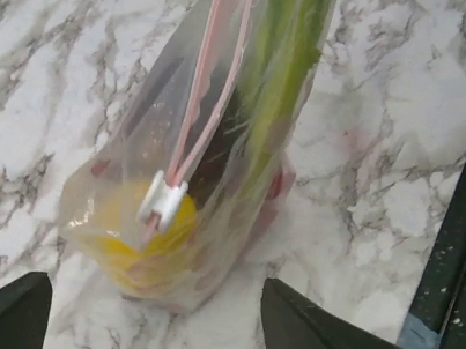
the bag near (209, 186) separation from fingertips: 12.1 centimeters.
